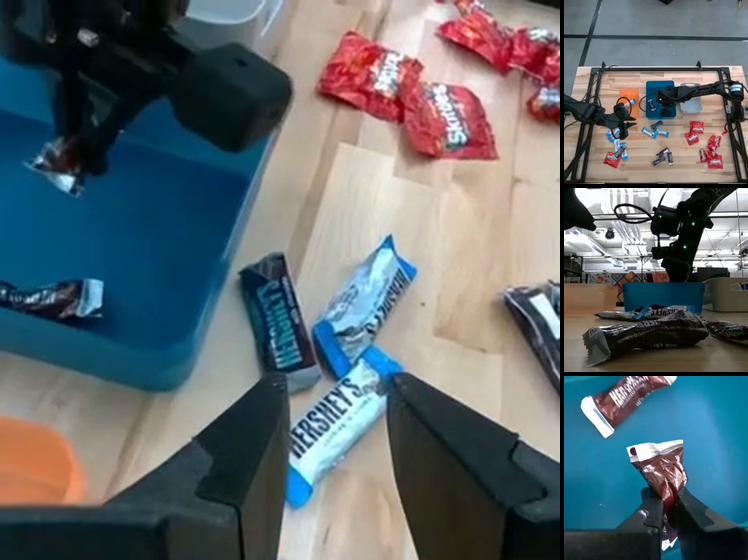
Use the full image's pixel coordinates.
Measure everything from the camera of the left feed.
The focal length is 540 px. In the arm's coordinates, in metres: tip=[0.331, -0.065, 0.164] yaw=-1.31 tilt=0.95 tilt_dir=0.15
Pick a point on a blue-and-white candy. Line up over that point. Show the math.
Blue-and-white candy: at (335, 424)
Where the gripper would land: (259, 542)
Offset right in the image ~ 0.035 m
Offset up in the image ~ 0.055 m
Image right, in the arm's axes = (cos(yaw), sin(yaw)) = (cos(-1.31), sin(-1.31)) = (0.258, -0.966)
Image up, in the arm's axes = (-sin(yaw), cos(yaw)) = (0.966, 0.258)
Move = offset right * image right + offset up * image up = 0.035 * (0.258, -0.966) + 0.055 * (0.966, 0.258) = (0.062, -0.020) m
New position = tip + move = (0.331, -0.065) + (0.062, -0.020) = (0.393, -0.085) m
Distance to move = sqrt(0.062**2 + (-0.020)**2) = 0.065 m
Lined up to begin with (within 0.02 m)? 0.065 >= 0.02, so no
